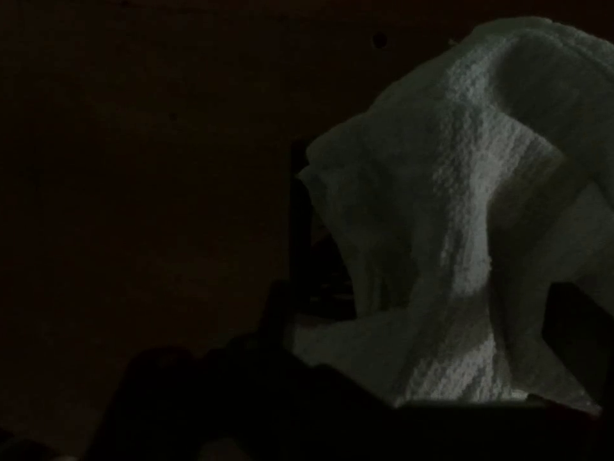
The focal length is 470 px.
Question: Tell me the distance between the camera and the spot at (422,371). Roughly is fine. Write numbers in words.
Answer: Fourteen centimetres.

Question: Do you see a folded cloth anywhere?
Answer: Yes.

